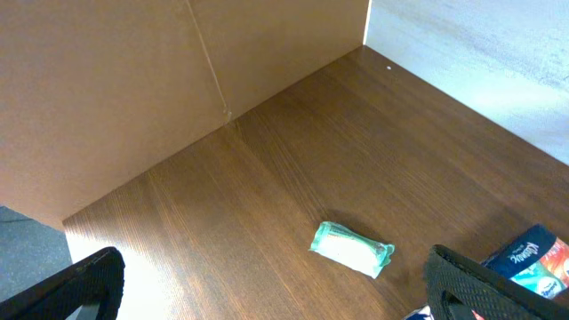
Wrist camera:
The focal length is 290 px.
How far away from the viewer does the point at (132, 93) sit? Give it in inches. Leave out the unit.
19.0
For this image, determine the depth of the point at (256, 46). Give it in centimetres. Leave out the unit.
57.3
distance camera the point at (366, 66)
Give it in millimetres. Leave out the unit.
730
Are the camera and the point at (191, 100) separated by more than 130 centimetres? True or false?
false
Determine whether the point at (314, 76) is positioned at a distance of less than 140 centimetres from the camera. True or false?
true
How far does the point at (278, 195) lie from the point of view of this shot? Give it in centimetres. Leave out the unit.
54.4
